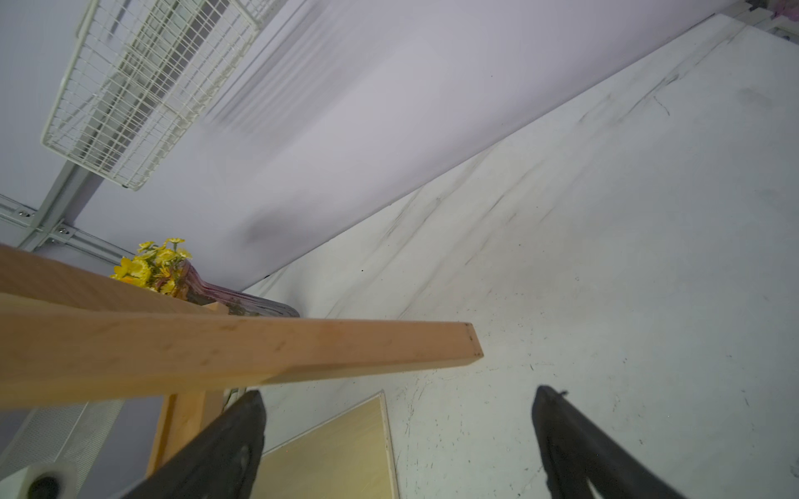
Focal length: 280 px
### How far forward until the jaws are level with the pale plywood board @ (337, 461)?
13.6 cm

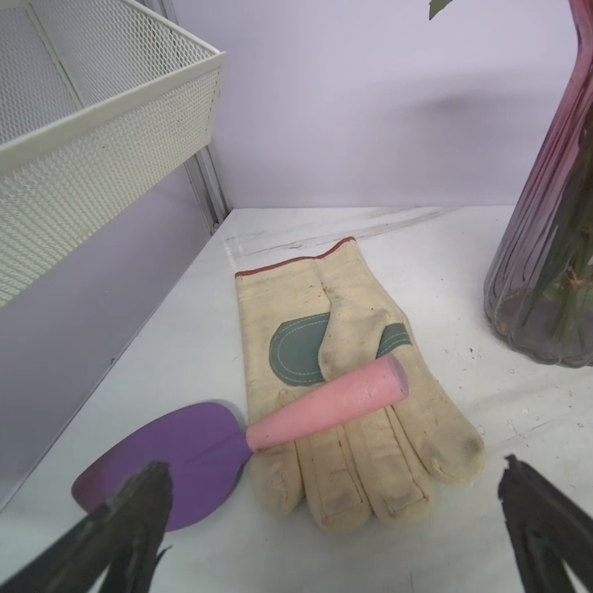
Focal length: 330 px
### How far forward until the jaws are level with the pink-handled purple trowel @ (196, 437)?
9.4 cm

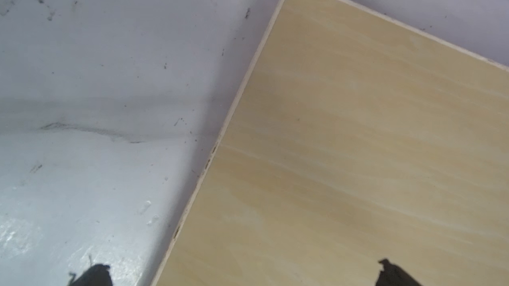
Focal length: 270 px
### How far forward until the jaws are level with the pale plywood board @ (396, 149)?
8.8 cm

